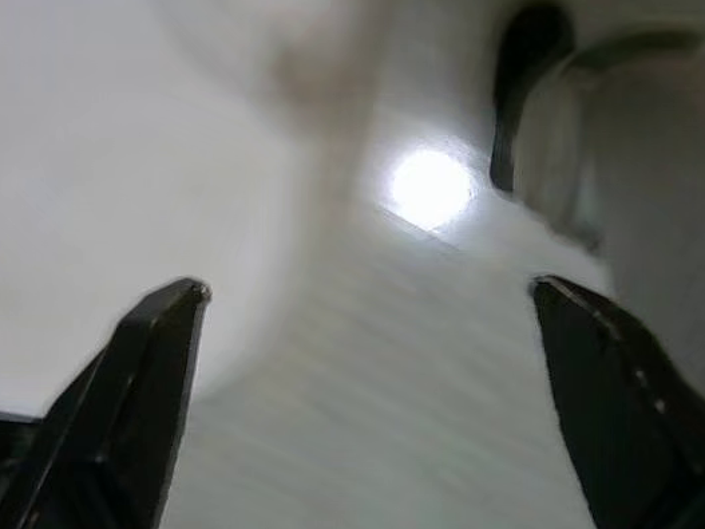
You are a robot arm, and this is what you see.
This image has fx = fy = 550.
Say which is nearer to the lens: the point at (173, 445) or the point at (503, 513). The point at (173, 445).
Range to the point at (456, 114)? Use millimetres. 575 mm.
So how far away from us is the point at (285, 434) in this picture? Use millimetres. 794 mm.
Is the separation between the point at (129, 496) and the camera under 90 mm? Yes.
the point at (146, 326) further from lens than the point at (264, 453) No.
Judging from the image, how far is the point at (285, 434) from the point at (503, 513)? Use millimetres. 331 mm.
